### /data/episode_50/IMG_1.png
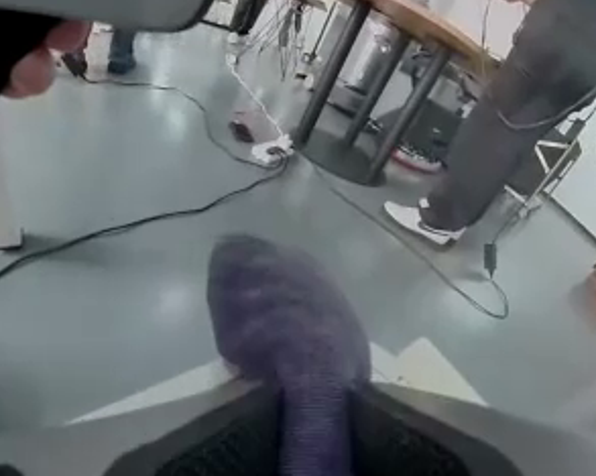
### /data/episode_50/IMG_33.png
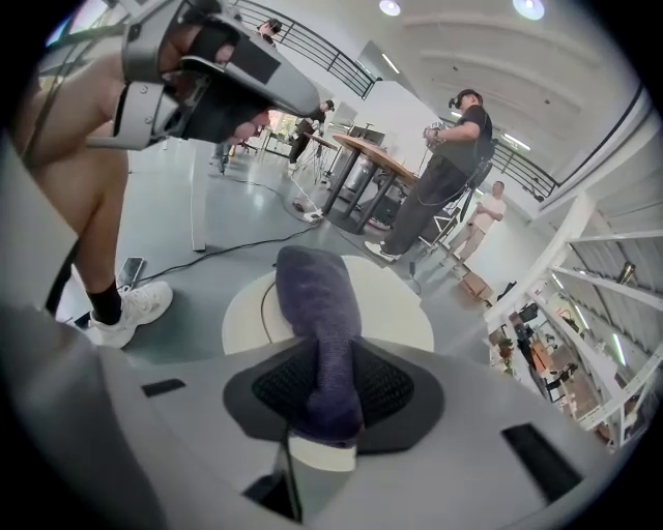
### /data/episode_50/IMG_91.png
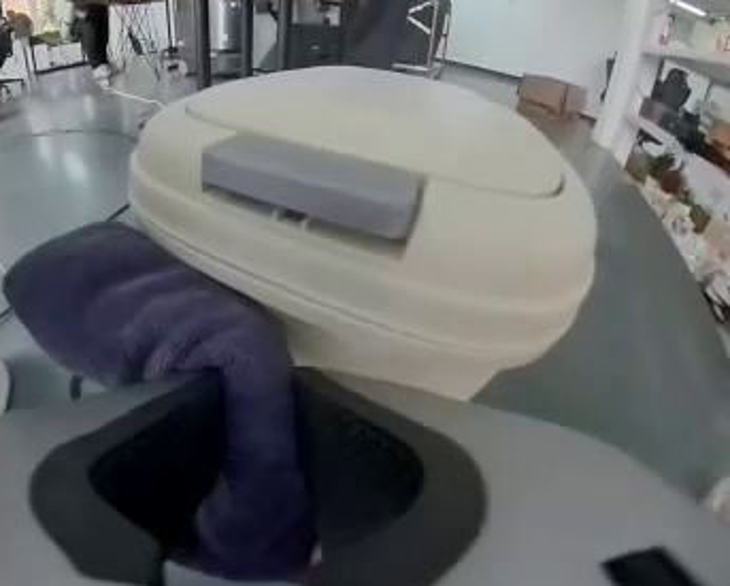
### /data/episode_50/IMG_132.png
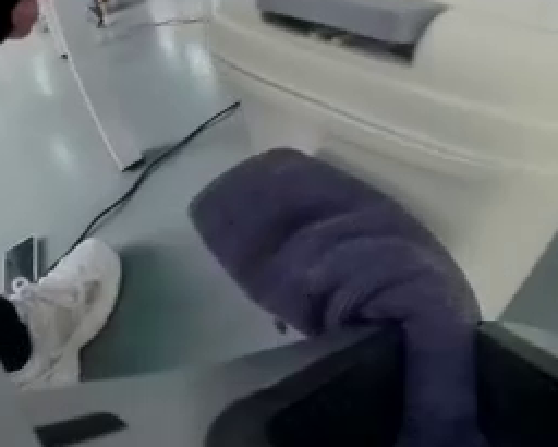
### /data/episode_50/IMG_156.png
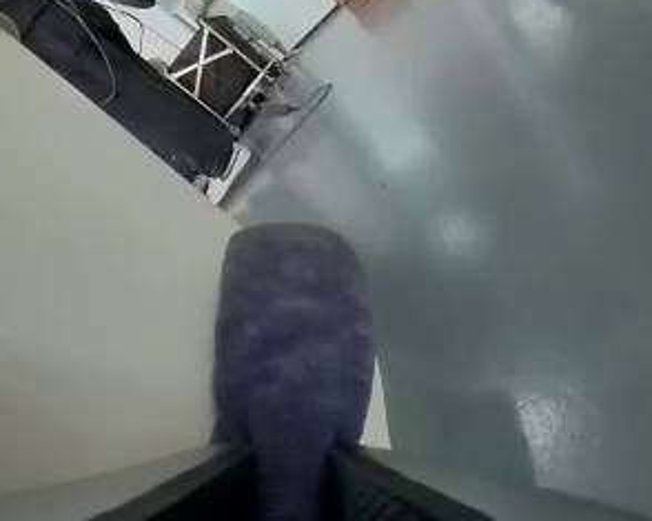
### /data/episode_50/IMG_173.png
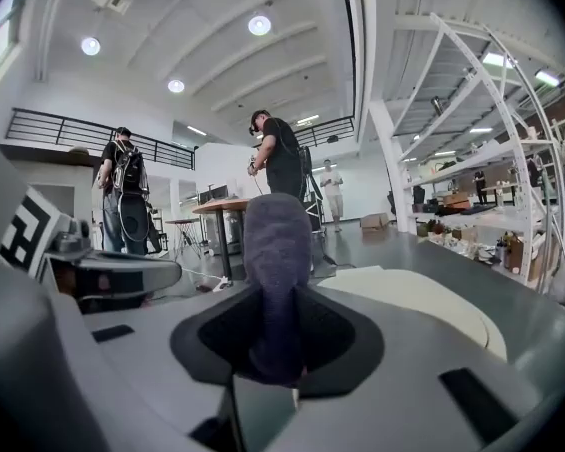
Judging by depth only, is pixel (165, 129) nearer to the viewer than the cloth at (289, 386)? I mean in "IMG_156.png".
no
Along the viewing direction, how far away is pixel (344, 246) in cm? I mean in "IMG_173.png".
Pixel (344, 246) has a depth from the camera of 214 cm.
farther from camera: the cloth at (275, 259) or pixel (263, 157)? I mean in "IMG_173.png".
Between the cloth at (275, 259) and pixel (263, 157), the one lying at greater depth is pixel (263, 157).
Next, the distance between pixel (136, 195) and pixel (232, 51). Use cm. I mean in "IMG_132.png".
Pixel (136, 195) and pixel (232, 51) are 62 cm apart.
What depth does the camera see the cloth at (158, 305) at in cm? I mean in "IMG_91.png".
The distance from the camera to the cloth at (158, 305) comes out to 10 cm.
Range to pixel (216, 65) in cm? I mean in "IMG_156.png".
The distance between the lens and pixel (216, 65) is 223 cm.
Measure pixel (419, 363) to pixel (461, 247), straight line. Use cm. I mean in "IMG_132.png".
From pixel (419, 363) to pixel (461, 247) it is 5 cm.
